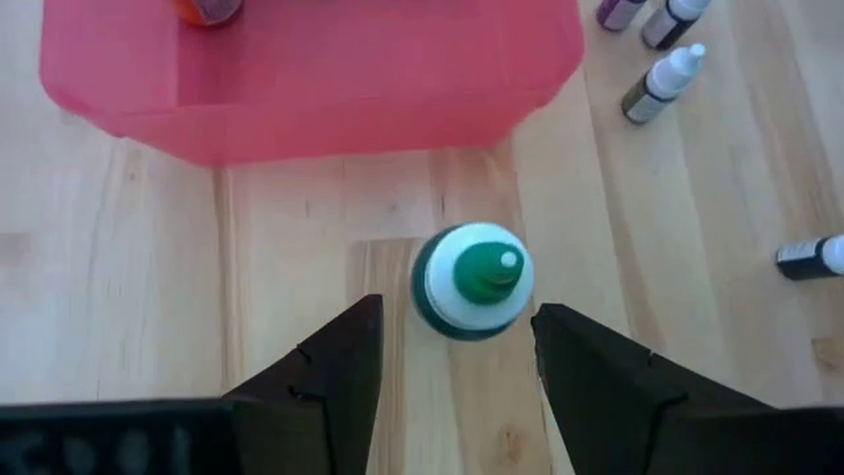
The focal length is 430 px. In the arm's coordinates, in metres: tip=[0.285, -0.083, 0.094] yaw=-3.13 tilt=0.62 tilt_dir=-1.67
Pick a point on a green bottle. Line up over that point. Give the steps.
Green bottle: pixel (474, 280)
Spot straight below the gripper: (464, 315)
Offset right in the picture ≈ 0.002 m
Offset up in the picture ≈ 0.008 m
Picture right, in the arm's axes = (cos(yaw), sin(yaw)) = (cos(-3.13), sin(-3.13)) = (-1.000, -0.012)
Picture up, in the arm's axes = (-sin(yaw), cos(yaw)) = (0.012, -1.000)
Move = offset right × picture right + offset up × picture up = 0.002 × (-1.000, -0.012) + 0.008 × (0.012, -1.000) = (-0.002, -0.008) m
Target = tip + move = (0.285, -0.083) + (-0.002, -0.008) = (0.283, -0.091) m
Distance to move = √((-0.002)² + (-0.008)²) = 0.008 m
Lined up before moving (within 0.02 m)? 0.008 < 0.02, so yes
